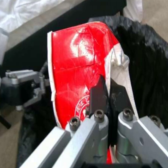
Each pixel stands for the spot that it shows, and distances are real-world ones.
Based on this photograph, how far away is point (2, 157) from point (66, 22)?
682 mm

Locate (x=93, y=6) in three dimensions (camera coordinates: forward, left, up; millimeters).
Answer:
(717, -59, 345)

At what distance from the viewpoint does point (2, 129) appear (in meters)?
0.90

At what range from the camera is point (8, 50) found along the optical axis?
2.135 ft

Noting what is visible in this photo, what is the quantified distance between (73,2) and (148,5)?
34.96 inches

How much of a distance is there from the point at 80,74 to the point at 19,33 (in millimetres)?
585

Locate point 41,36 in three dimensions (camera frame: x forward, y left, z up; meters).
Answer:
(0.683, 0.232, 0.195)

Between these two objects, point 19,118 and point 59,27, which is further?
point 19,118

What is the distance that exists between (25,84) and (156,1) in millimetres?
1376

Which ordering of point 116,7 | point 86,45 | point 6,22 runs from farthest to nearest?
point 116,7 > point 6,22 > point 86,45

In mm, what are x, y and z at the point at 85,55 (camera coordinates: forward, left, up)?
(163, -3, 29)

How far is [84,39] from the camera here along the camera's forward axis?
0.16 m

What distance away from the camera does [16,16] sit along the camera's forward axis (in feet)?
1.96

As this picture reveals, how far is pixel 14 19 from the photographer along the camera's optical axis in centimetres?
59.6

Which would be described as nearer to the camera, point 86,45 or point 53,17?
point 86,45

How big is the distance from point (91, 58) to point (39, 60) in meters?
0.63

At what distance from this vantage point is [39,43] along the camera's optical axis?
69.3 cm

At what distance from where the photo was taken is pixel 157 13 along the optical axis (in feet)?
3.30

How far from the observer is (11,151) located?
2.408ft

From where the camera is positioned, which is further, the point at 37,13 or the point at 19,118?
the point at 19,118

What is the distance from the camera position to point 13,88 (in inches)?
8.46

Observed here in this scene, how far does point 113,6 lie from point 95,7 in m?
0.13

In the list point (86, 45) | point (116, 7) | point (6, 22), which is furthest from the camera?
point (116, 7)
